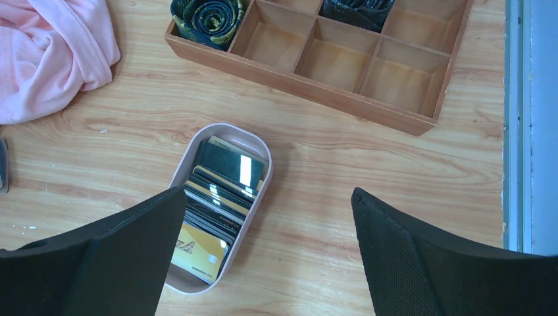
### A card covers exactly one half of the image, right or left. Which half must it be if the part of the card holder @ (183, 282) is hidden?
Left

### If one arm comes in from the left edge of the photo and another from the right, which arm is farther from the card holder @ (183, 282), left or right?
Right

